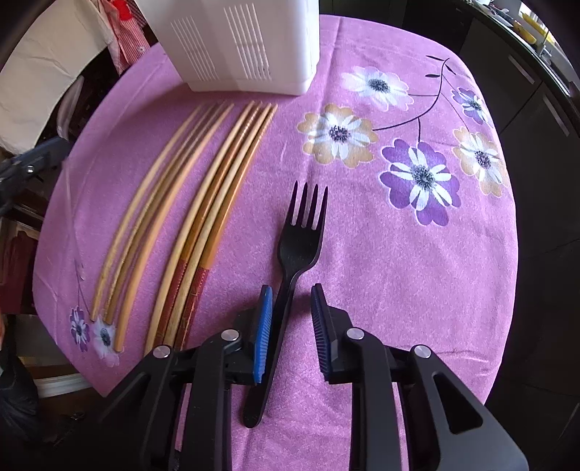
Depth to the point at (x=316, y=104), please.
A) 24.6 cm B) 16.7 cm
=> B)
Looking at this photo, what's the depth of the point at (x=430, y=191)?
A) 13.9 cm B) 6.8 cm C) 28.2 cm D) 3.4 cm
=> A)
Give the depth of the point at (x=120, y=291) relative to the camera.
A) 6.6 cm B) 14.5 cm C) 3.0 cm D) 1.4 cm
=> B)
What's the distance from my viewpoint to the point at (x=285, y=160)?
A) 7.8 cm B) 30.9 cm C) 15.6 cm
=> C)
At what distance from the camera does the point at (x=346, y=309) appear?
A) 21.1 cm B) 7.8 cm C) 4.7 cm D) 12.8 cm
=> D)
